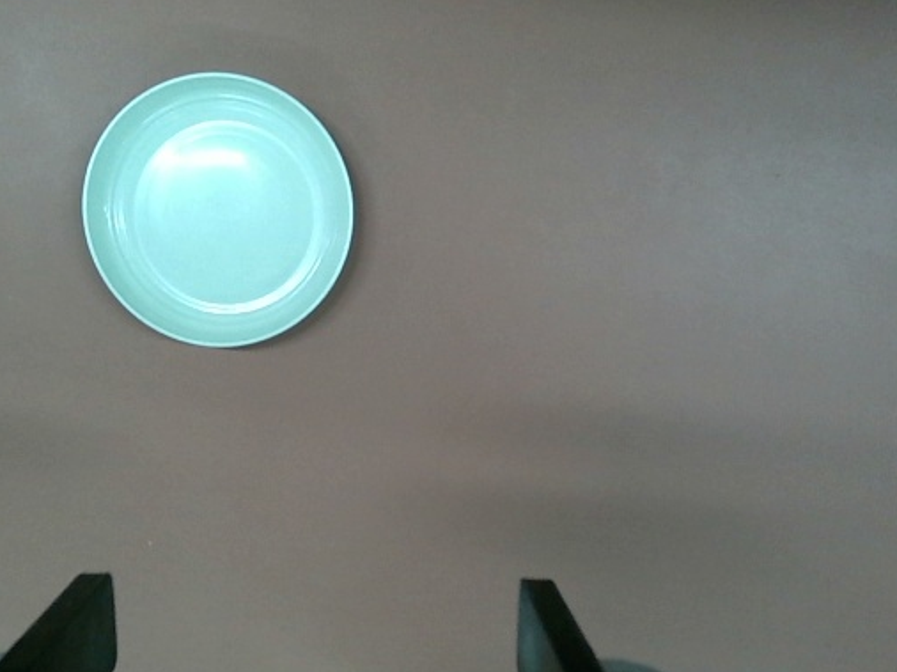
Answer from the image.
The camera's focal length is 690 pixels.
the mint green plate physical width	19.8 cm
